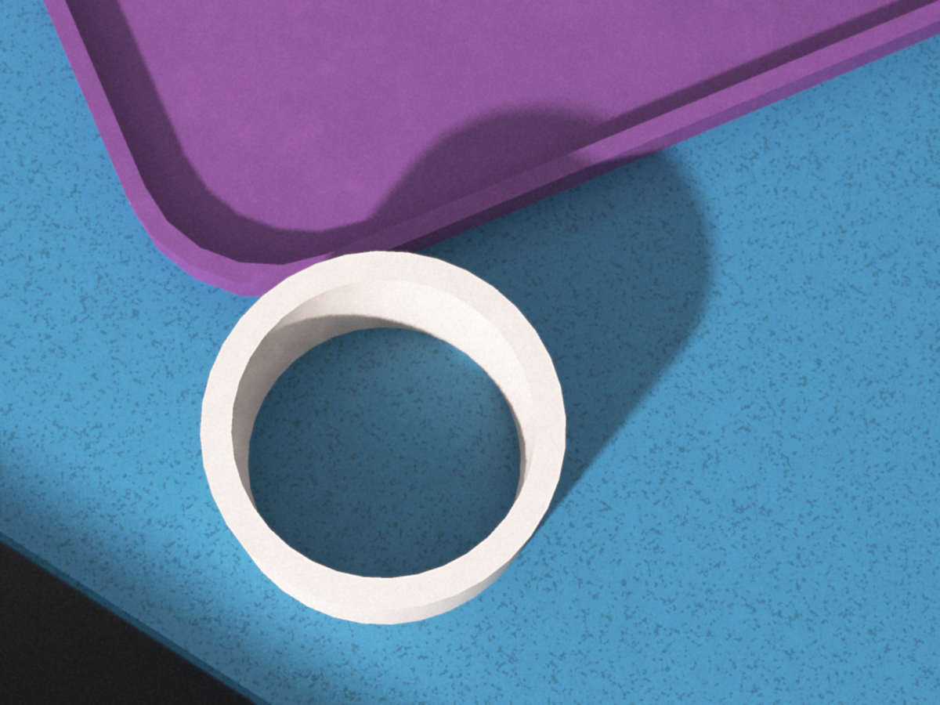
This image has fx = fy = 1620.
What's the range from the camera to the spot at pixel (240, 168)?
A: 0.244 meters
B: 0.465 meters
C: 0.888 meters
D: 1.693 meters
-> B
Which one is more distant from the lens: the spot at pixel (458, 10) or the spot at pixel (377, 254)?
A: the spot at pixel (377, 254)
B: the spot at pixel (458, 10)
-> B
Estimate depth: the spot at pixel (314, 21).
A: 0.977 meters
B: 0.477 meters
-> B
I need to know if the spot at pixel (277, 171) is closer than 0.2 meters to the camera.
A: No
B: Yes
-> A
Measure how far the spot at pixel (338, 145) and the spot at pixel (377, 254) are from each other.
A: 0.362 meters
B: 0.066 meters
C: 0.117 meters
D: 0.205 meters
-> B
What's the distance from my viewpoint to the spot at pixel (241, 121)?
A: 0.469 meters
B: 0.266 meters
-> A
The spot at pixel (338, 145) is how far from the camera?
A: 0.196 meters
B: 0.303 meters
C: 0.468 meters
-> C
